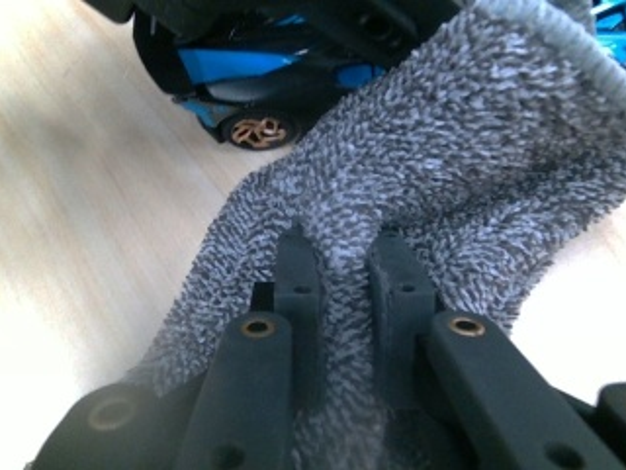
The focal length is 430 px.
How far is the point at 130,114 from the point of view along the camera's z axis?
145 mm

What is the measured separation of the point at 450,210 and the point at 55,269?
4.66 inches

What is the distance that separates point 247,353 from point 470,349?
3.3 centimetres

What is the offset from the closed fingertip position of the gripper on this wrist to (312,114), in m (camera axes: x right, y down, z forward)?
(-0.006, -0.041, 0.011)

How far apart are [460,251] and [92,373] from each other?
106mm

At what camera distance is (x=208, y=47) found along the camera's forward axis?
11.5 cm

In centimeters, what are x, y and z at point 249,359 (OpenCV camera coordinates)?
(-0.9, 1.8, 6.1)

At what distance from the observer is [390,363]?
3.00 inches

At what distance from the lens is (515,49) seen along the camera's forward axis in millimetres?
72

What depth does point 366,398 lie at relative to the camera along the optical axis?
8.1 cm

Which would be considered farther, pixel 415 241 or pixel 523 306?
pixel 523 306

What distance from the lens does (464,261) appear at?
0.292ft

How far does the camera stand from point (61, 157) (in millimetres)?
142

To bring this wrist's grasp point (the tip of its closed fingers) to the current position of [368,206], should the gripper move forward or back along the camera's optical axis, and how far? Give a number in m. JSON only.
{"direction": "back", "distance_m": 0.025}

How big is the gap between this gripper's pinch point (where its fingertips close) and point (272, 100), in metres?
0.05

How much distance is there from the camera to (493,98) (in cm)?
7.6

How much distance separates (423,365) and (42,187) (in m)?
0.13

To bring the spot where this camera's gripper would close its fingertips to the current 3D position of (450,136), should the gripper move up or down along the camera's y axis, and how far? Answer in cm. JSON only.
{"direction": "up", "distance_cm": 2.5}

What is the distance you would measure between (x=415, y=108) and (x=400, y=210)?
0.02m

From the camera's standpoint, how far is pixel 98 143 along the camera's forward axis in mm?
143

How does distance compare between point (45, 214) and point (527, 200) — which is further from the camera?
point (45, 214)

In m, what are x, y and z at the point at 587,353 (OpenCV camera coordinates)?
(0.073, 0.031, 0.114)

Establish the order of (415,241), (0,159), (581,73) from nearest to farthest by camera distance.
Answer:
(581,73), (415,241), (0,159)

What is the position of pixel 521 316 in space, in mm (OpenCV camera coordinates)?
(57, 22, 117)

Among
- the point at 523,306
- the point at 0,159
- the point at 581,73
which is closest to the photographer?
the point at 581,73

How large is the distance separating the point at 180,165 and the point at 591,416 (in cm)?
12.3

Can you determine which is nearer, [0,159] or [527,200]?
[527,200]
